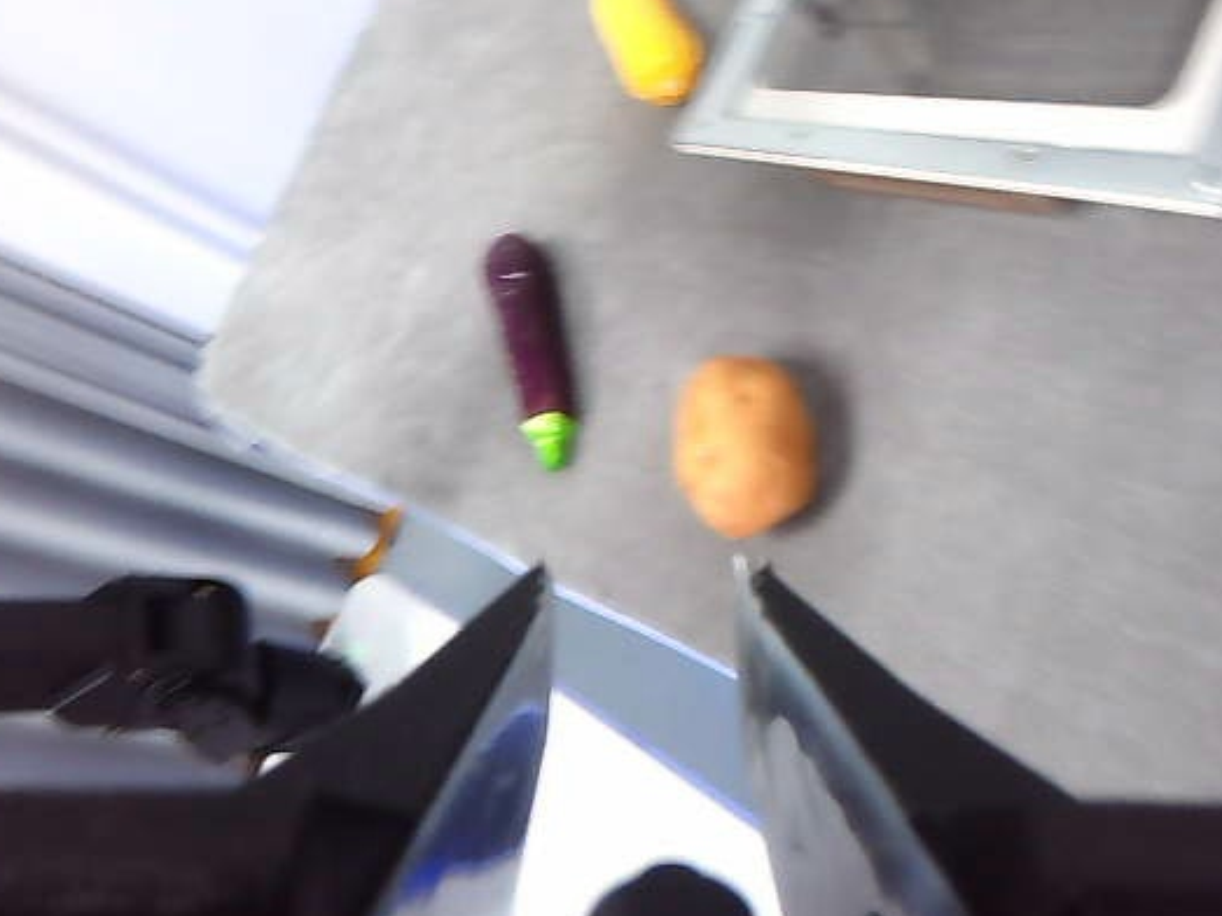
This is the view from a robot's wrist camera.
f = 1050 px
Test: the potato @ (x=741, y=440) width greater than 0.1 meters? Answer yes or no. No.
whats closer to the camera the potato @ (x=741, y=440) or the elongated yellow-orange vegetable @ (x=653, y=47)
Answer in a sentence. Of the elongated yellow-orange vegetable @ (x=653, y=47) and the potato @ (x=741, y=440), the one nearer the lens is the potato.
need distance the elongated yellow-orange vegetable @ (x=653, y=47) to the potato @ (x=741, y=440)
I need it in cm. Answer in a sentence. The straight-line distance between the elongated yellow-orange vegetable @ (x=653, y=47) and the potato @ (x=741, y=440) is 30 centimeters.
